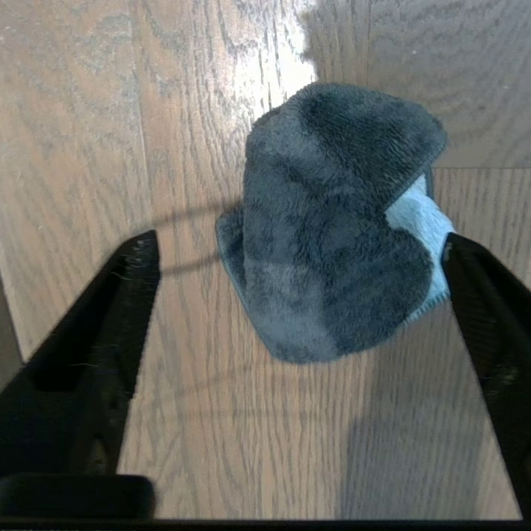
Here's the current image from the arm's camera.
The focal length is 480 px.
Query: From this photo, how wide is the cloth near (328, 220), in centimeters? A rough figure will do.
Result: about 13 cm
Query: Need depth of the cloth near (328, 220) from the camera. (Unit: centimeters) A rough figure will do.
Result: about 24 cm
